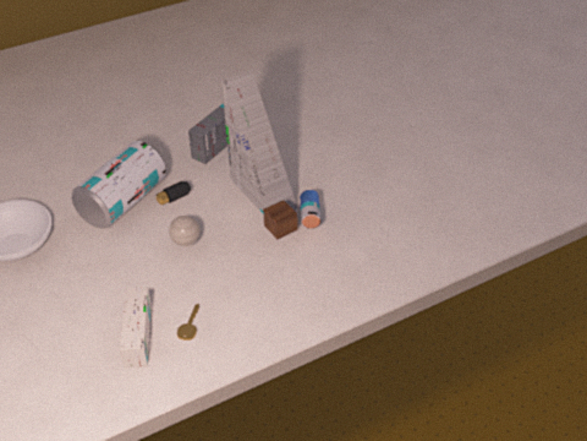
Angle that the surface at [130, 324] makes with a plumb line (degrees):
90°
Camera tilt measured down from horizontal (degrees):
43°
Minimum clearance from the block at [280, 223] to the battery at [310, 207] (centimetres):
0.6 cm
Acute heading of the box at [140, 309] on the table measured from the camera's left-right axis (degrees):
86°
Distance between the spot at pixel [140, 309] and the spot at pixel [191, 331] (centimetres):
6.5 cm
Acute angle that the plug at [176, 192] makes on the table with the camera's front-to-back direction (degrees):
54°
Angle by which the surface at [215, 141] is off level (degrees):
90°
